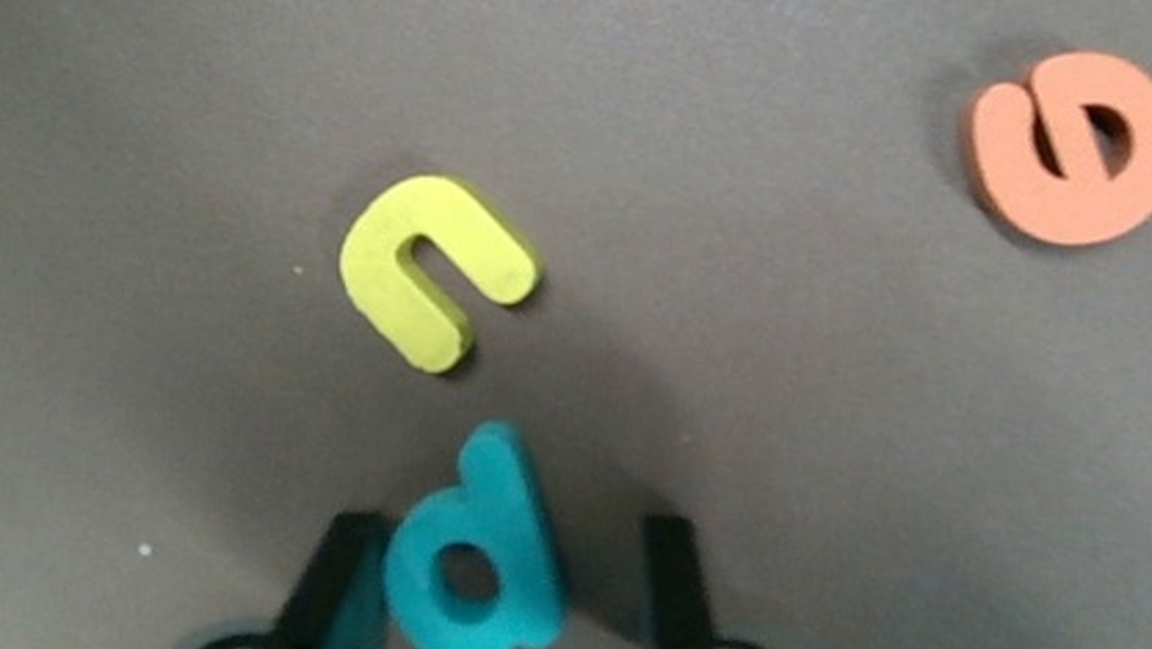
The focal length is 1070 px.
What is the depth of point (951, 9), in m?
0.15
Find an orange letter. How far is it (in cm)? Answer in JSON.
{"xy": [1073, 144], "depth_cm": 14.1}
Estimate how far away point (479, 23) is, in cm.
15.5
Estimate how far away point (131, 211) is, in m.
0.16
